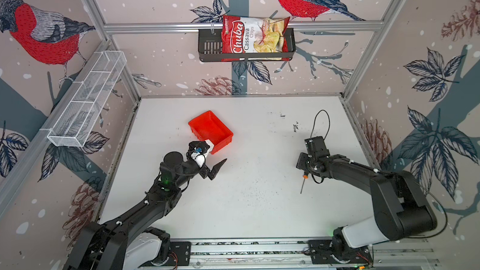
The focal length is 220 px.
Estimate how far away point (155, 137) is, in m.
1.065
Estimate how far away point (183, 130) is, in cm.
109.1
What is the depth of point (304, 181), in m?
0.909
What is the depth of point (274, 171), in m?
0.943
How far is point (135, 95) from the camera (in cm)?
123.2
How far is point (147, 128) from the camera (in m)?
1.094
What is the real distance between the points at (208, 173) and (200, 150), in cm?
11.8
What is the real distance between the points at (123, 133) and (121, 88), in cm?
23.7
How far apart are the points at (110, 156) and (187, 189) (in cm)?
50.4
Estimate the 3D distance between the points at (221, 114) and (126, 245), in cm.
78.7
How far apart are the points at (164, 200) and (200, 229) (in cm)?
29.4
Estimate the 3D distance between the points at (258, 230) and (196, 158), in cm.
37.1
